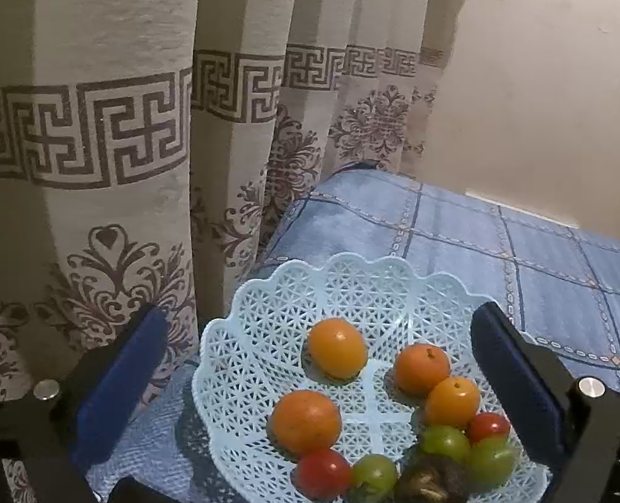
Estimate depth: the dark wrinkled fruit near (430, 486). Answer in millimetres. Answer in a sentence. Answer: It's about 157 millimetres away.
Compute the depth difference, point (547, 185) minus the blue checked cloth near (604, 292). Answer in millimetres. Tell me briefly. Answer: Just about 650 millimetres.
Looking at this photo, would you say the light blue lattice basket near (251, 336) is nearer to the camera than the patterned beige curtain near (67, 133)? True or false? Answer: False
How far away does point (503, 302) sit from the point where this was shot in millimetres? Tell me briefly. Answer: Maybe 341 millimetres.
What depth does the camera see point (356, 176) at in millimetres? Answer in a sentence. Answer: It's about 523 millimetres away.
